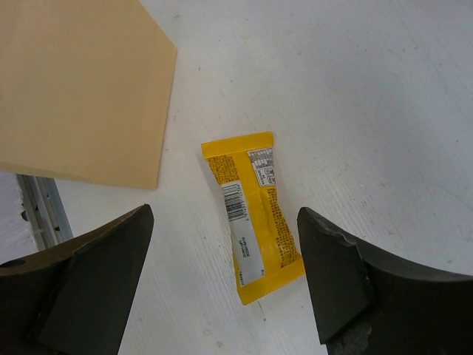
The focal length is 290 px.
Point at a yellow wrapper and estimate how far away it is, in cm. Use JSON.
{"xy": [267, 257], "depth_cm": 23.5}
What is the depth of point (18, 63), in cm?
14.3
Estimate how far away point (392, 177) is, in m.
0.24
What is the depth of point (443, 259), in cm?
22.9
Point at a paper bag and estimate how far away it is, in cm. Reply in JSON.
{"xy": [87, 64], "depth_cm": 18.2}
